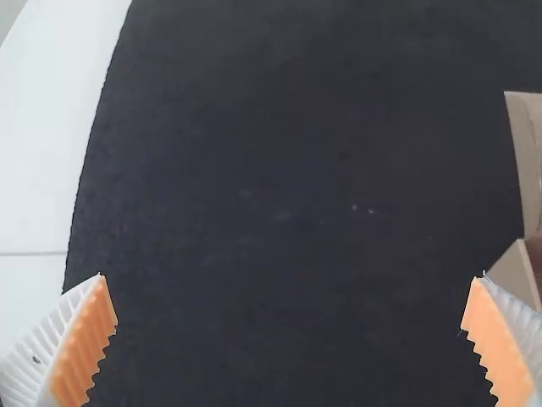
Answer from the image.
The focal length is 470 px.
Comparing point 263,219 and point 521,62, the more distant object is point 521,62.
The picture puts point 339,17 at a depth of 609 millimetres.
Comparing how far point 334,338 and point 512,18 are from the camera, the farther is point 512,18.
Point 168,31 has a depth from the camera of 588 millimetres.
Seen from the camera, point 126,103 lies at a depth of 519 millimetres.
